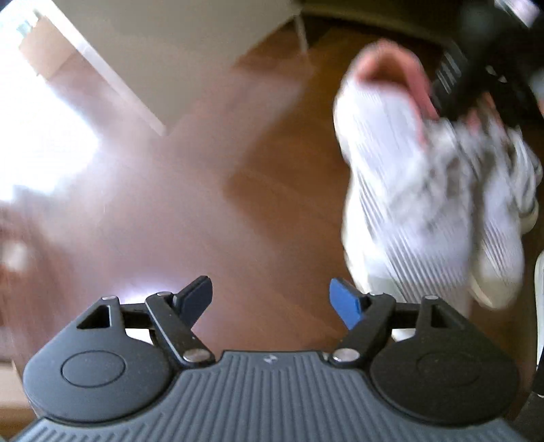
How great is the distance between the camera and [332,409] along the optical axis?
4.2 centimetres

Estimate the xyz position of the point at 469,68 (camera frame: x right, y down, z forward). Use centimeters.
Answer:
(9.4, -7.6, 7.9)

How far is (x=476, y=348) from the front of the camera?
51 mm

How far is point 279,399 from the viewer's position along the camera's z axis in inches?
1.83

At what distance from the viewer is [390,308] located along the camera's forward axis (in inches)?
3.44

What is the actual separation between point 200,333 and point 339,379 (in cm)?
46.1

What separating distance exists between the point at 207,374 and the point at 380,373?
43 millimetres

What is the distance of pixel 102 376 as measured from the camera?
0.044 m

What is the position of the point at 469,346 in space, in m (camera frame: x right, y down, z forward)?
(0.057, 0.036, 0.053)

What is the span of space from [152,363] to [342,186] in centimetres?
47.7

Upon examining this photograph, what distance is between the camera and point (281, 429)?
0.124ft

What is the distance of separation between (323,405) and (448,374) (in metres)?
0.033

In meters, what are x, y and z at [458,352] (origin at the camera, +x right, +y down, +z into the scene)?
(0.052, 0.036, 0.052)

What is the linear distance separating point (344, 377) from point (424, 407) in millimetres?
22

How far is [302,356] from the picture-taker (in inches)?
2.40

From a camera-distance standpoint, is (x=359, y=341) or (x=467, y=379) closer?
(x=467, y=379)

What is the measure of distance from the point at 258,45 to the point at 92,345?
968 millimetres

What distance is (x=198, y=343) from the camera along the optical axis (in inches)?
2.65

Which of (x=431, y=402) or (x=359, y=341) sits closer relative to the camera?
(x=431, y=402)

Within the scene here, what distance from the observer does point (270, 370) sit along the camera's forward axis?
0.056 metres
